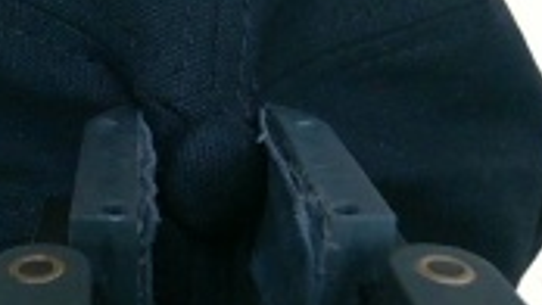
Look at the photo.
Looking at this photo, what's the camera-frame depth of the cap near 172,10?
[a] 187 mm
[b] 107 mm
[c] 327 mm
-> b
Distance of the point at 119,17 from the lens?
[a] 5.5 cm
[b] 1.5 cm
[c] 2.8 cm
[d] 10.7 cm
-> d
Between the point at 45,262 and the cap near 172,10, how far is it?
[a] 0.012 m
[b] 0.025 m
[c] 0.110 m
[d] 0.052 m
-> d
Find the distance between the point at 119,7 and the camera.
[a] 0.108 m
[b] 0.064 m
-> a
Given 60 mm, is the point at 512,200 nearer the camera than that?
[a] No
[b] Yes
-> a
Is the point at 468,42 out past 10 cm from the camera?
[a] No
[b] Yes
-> b
